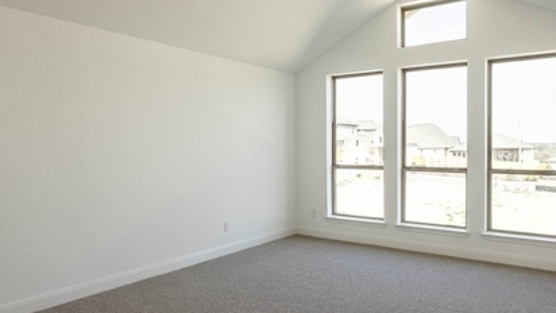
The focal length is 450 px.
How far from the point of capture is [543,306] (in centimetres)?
367

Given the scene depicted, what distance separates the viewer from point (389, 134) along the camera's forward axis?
5815mm

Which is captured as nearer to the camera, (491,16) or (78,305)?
(78,305)

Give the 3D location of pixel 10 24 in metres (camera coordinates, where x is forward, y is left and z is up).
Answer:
(3.52, 2.09, 1.03)

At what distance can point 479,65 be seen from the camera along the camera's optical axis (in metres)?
5.10

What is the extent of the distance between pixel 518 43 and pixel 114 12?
4.20 m

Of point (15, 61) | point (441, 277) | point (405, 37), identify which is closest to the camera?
point (15, 61)

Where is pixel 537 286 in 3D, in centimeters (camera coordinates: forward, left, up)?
(417, -242, -121)

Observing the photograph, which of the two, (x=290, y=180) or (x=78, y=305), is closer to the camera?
(x=78, y=305)

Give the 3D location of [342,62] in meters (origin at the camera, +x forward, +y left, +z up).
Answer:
(6.13, -0.89, 1.30)

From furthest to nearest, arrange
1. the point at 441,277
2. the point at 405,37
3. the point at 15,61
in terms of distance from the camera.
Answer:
the point at 405,37, the point at 441,277, the point at 15,61

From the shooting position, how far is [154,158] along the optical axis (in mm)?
4692

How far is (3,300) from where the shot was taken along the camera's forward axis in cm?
352

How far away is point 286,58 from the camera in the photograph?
238 inches

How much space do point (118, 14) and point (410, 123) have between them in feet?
12.2

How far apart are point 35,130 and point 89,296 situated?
60.1 inches

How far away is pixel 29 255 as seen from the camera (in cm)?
367

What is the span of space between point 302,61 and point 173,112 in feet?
7.35

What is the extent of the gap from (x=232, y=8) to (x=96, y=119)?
5.70ft

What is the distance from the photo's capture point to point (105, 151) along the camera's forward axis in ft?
13.9

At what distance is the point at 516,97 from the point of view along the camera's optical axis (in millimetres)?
4986

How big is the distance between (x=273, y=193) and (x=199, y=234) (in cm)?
143

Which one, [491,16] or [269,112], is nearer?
[491,16]
